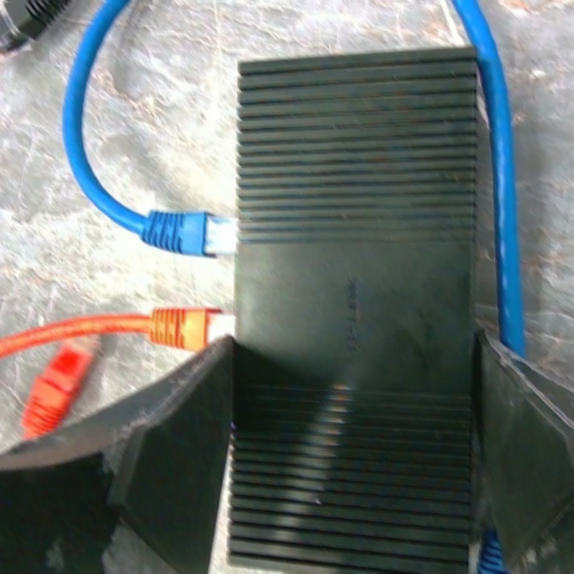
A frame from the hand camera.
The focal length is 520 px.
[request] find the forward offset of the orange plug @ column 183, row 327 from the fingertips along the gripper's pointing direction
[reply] 0.009 metres
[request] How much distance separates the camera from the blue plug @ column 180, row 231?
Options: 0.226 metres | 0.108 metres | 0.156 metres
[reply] 0.156 metres
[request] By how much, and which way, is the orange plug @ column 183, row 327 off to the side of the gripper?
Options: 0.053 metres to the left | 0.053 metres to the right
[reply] 0.053 metres to the left
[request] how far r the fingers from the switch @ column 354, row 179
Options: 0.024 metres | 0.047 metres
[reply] 0.047 metres
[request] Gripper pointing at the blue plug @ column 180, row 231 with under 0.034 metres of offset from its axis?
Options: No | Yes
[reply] No
